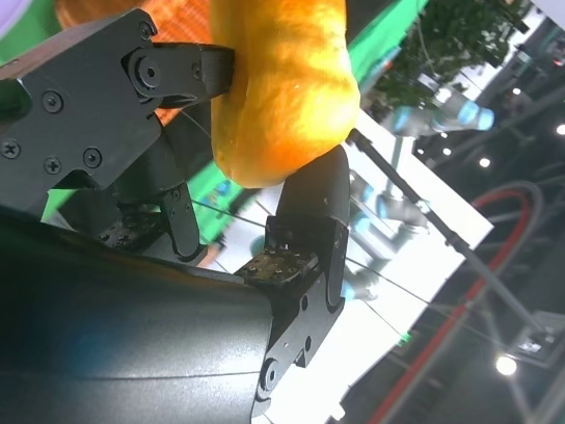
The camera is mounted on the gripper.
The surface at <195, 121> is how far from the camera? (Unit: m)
Approximately 0.930 m.
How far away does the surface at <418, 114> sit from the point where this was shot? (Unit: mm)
Approximately 1622 mm.
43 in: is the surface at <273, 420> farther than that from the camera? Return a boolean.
True
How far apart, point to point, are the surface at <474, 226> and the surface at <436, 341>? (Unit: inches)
Approximately 92.9 in.
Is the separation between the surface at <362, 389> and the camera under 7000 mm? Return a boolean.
True
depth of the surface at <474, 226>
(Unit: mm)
Approximately 2070 mm.
